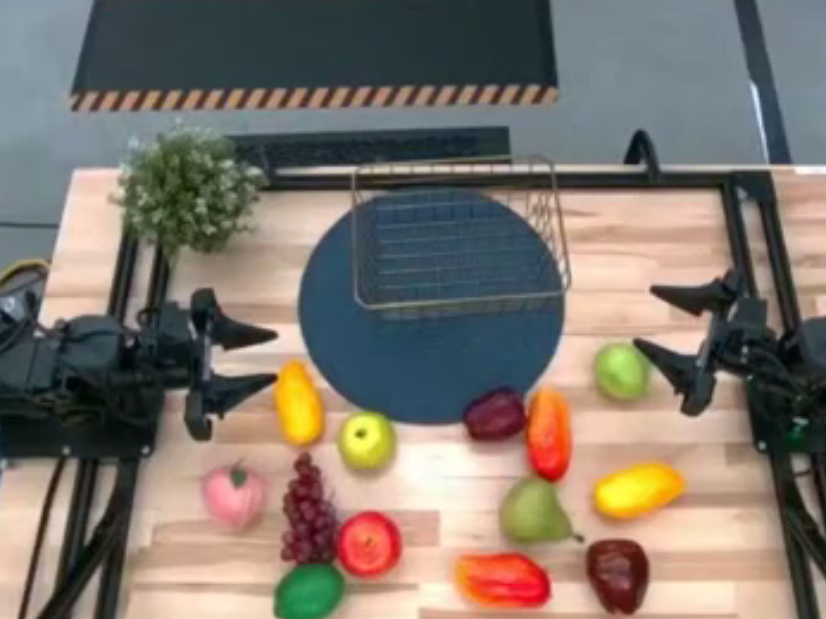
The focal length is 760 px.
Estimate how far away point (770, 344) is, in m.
0.849
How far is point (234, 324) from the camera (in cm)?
90.3
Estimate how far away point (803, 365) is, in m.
0.800
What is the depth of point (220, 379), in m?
0.843
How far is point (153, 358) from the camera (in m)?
0.851
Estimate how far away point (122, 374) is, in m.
0.845
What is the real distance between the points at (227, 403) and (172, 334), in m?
0.109
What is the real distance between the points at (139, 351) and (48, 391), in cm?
10.1
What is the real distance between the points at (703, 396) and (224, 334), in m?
0.550
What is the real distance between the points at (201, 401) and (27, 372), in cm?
20.3
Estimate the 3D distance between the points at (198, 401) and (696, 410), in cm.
54.2
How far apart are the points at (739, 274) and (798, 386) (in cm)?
14.2
